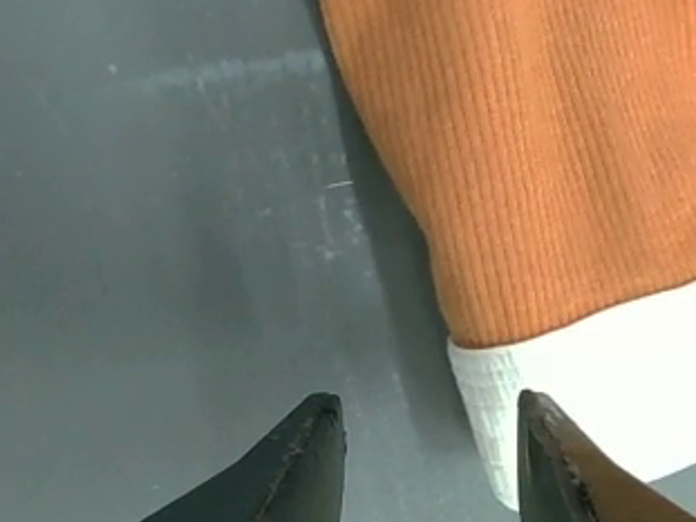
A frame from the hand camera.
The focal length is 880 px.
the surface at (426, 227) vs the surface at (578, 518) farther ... surface at (426, 227)
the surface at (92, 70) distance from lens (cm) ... 14
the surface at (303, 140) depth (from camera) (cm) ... 16
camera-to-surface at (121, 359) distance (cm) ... 15
